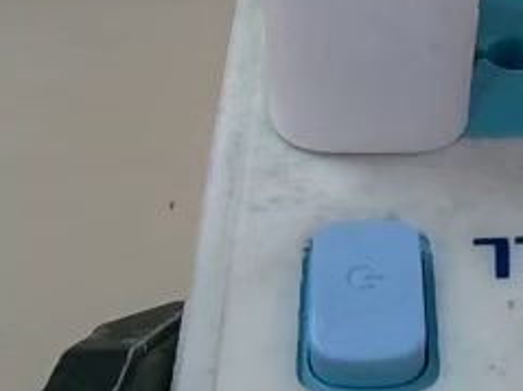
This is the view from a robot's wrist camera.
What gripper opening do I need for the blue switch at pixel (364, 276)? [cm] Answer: 1.1cm
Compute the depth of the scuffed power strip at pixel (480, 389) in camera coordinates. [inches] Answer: 2.9in
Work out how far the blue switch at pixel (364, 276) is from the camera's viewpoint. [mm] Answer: 80mm
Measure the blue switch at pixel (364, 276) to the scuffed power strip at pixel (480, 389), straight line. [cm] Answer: 1.5cm
